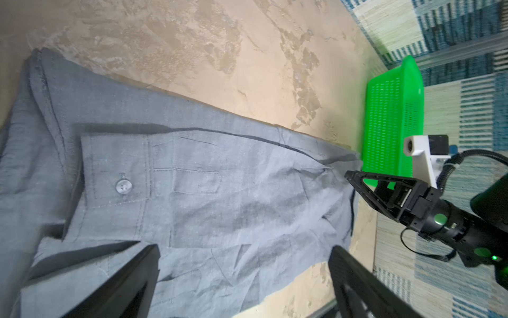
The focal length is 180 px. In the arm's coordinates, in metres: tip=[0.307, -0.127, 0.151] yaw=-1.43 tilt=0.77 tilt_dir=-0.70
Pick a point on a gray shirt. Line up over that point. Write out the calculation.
Gray shirt: pixel (192, 198)
Going straight down, the gripper lands at: (171, 203)
Gap right in the image: about 0.026 m
Gap up in the image: about 0.001 m
Image right, in the arm's axes = (cos(yaw), sin(yaw)) = (cos(-1.43), sin(-1.43)) = (0.140, -0.990)
Image up, in the arm's axes = (-sin(yaw), cos(yaw)) = (0.990, 0.140)
Move = gap right * image right + gap up * image up = 0.026 * (0.140, -0.990) + 0.001 * (0.990, 0.140) = (0.005, -0.026) m
Goal = tip + move = (0.307, -0.127) + (0.005, -0.026) = (0.312, -0.153) m
Distance to move = sqrt(0.005^2 + (-0.026)^2) = 0.026 m
Lined up before the move (within 0.02 m)? 0.026 >= 0.02, so no
